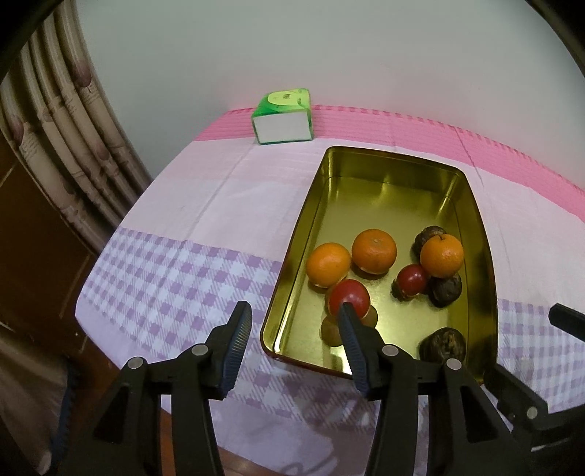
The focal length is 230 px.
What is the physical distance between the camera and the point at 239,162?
342mm

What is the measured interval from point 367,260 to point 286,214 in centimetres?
11.4

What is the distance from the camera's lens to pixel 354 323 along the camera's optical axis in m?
0.09

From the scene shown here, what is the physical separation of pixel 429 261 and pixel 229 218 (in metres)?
0.22

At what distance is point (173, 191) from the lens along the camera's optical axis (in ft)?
1.07

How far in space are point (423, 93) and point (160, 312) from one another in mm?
586

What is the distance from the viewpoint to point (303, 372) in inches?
6.41

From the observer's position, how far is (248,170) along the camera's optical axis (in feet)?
1.06

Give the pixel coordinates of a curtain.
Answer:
[61, 146]

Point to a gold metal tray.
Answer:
[391, 152]

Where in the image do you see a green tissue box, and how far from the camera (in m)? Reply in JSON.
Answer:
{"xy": [283, 115], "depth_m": 0.316}

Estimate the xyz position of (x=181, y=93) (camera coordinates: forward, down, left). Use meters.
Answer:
(0.479, -0.448, 0.326)

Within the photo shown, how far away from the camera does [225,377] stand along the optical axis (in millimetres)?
68

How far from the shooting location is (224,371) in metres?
0.07

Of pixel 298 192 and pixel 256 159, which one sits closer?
pixel 298 192

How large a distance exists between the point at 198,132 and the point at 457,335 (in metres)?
0.76

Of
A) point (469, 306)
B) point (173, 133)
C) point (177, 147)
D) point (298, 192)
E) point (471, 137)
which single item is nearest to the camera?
point (469, 306)

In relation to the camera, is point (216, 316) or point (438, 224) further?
point (438, 224)

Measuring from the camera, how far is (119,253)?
0.878 ft

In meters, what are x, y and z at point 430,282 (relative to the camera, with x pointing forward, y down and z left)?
(0.177, 0.032, -0.125)
